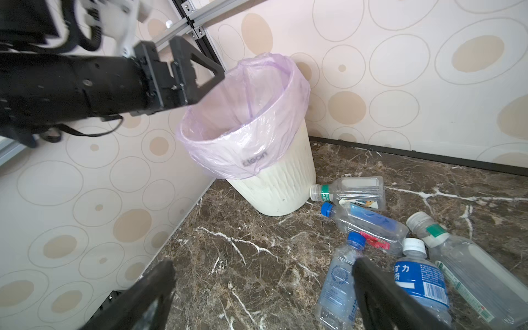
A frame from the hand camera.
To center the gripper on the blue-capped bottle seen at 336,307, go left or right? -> Right
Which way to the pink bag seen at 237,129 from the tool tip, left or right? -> Left
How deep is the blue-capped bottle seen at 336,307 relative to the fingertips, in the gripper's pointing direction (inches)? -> 4.2 in
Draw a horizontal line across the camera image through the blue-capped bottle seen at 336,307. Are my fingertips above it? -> Yes
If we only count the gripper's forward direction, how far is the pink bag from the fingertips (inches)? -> 8.5 in
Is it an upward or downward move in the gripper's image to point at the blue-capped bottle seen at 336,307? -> Down
